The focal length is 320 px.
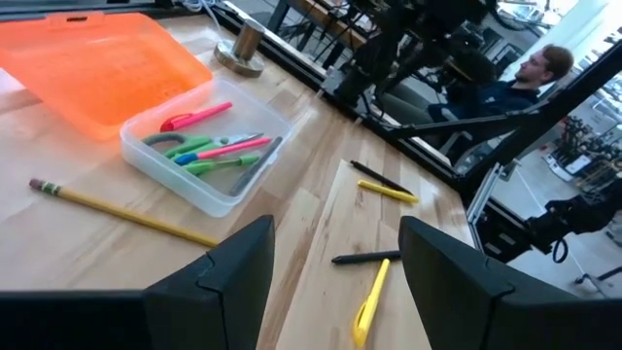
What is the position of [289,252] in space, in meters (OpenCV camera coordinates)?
(-0.026, 0.082, 0.345)

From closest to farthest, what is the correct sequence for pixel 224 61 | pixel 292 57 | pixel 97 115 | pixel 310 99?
pixel 97 115 < pixel 224 61 < pixel 310 99 < pixel 292 57

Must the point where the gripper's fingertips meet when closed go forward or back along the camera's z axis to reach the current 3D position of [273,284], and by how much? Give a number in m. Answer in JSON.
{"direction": "forward", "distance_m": 0.196}

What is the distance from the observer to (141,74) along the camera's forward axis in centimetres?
40.2

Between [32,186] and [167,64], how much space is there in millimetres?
262

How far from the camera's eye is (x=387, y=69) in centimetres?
65.4

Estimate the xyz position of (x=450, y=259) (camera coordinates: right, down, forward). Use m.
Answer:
(0.032, 0.019, 0.074)

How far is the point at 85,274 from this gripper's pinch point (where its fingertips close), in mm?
216

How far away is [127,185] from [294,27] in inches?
81.68

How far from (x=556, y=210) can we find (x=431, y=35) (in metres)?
0.667

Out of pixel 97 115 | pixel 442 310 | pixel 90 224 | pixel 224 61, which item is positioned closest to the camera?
pixel 442 310

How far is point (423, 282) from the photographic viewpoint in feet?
0.288

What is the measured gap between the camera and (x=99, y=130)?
29.5 centimetres

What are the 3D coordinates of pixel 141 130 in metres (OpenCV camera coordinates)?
(-0.177, -0.048, 0.323)

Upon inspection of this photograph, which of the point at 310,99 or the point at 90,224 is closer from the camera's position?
the point at 90,224

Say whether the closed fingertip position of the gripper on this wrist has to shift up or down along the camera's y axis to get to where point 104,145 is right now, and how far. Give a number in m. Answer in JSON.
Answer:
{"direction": "up", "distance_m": 0.051}

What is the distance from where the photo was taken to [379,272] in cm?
39.4

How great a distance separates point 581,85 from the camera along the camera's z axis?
595 mm

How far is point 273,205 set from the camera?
1.261 ft

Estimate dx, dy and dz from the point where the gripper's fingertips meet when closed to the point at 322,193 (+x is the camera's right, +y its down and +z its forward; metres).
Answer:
(0.003, 0.004, 0.345)

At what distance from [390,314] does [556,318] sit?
347mm

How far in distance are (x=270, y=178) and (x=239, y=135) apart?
0.078 m

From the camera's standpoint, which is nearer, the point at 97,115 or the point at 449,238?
the point at 449,238

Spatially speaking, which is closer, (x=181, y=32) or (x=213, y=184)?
(x=213, y=184)

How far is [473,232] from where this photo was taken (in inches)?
25.71

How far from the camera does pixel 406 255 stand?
0.098 m

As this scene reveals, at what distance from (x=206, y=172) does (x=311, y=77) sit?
0.449 m
